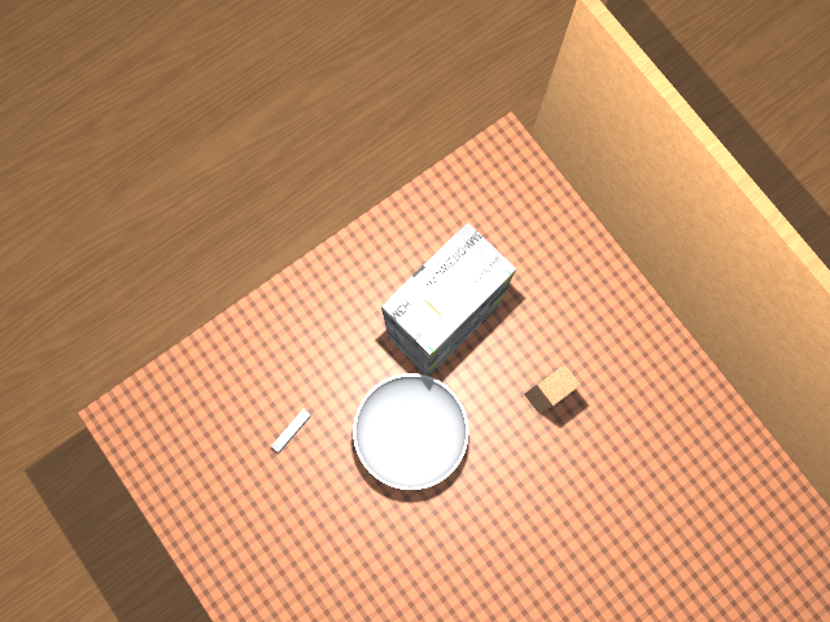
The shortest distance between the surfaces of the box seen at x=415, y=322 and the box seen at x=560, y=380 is 0.116 meters.
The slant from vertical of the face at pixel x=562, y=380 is 90 deg.
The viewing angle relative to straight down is 11 deg.
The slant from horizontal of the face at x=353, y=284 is 0 deg.
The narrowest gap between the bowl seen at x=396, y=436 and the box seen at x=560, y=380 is 0.095 meters.
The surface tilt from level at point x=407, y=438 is 0 deg.
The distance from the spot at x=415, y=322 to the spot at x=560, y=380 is 0.224 meters.
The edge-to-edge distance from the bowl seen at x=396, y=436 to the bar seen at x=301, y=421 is 0.078 meters.
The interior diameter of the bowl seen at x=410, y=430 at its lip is 0.150 meters.
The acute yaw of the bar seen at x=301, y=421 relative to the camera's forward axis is 42 deg.
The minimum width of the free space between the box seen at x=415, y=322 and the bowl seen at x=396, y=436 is 0.006 meters.
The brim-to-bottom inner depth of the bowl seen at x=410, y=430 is 0.068 meters.
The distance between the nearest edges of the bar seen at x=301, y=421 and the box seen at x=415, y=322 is 0.160 meters.
